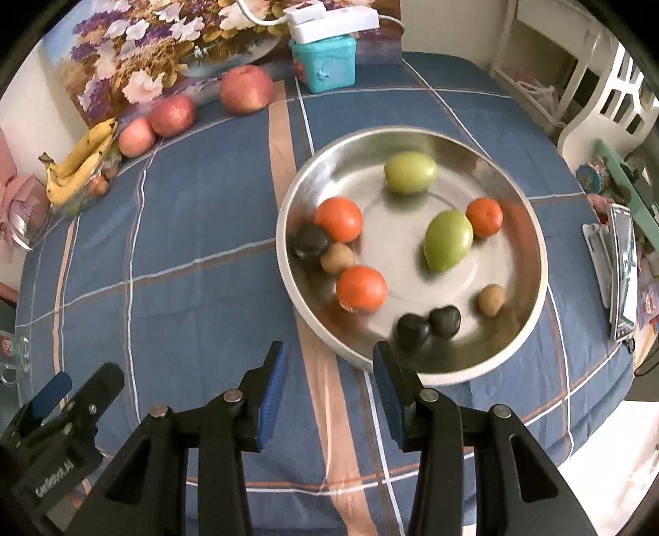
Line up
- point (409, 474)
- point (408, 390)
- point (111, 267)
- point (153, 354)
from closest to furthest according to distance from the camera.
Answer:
1. point (408, 390)
2. point (409, 474)
3. point (153, 354)
4. point (111, 267)

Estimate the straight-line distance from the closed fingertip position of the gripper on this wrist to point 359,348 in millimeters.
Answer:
45

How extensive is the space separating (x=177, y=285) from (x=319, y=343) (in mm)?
153

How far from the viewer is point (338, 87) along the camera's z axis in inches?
11.31

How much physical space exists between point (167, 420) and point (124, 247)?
0.966ft

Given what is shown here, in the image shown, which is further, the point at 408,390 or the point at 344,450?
the point at 344,450

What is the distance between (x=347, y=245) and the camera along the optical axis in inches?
8.46

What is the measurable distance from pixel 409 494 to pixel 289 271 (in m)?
0.207

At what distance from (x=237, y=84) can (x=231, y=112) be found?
50 millimetres

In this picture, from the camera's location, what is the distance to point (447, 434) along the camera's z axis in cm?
5.5

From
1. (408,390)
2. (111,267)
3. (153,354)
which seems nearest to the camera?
(408,390)

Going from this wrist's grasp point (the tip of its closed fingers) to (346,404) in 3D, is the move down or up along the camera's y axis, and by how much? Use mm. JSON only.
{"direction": "down", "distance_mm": 56}

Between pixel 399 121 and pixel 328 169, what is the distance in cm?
13.3

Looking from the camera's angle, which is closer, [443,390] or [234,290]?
[443,390]

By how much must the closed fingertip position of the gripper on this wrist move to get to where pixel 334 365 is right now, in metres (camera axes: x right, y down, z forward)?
(0.004, 0.026, 0.059)

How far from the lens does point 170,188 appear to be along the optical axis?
0.259 metres

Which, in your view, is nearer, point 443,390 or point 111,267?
point 443,390

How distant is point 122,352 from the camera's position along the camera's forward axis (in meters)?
0.206

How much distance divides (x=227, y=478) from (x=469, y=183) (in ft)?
0.927

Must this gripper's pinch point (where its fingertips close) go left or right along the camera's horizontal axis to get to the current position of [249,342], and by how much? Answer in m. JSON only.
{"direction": "left", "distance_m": 0.066}

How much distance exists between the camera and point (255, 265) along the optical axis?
0.218m

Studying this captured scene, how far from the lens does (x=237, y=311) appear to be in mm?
208

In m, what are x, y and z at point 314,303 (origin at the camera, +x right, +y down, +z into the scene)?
(-0.010, 0.014, 0.182)

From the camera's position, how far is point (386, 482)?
0.500 feet

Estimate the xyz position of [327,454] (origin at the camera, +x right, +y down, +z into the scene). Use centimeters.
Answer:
(-0.1, 13.3, 16.6)

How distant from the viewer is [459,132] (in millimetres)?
247

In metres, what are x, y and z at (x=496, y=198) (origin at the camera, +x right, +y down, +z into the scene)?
(0.167, -0.084, 0.201)
